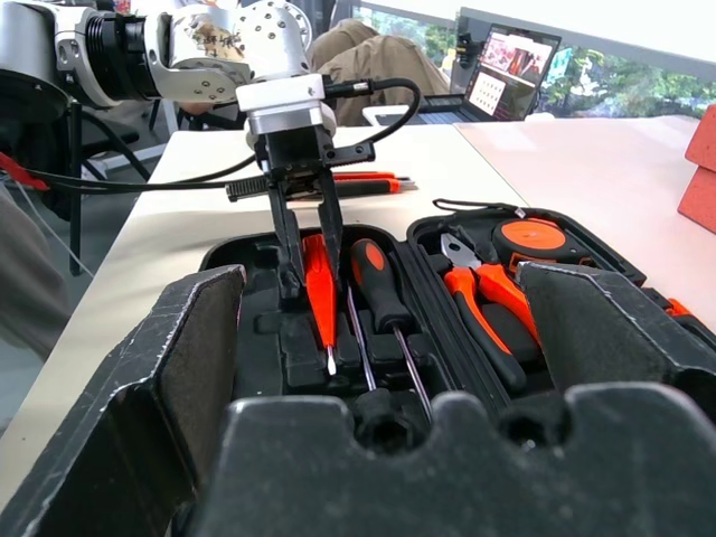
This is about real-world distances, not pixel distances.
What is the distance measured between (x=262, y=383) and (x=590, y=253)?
9.49 inches

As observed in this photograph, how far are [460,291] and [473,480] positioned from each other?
0.243 m

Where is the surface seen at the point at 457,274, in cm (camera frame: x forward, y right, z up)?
(28.9, 6.7, -0.5)

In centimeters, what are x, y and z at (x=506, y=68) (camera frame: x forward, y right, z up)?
(104.6, 36.3, 47.4)

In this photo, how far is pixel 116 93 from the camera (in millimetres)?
306

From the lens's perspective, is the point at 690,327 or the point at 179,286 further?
the point at 690,327

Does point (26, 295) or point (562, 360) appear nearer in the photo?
point (562, 360)

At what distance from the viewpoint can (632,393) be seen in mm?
50

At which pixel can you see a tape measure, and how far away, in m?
(531, 237), 0.328 m

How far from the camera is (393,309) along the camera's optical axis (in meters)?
0.266

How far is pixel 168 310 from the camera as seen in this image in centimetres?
7.0

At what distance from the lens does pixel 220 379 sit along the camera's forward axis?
0.259ft

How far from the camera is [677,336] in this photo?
0.202ft

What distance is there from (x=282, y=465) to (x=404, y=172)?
0.503 meters

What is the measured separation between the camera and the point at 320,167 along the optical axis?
283mm

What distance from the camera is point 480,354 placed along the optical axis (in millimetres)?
237

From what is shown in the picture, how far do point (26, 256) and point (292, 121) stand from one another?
2.757 ft

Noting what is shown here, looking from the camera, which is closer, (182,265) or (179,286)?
(179,286)
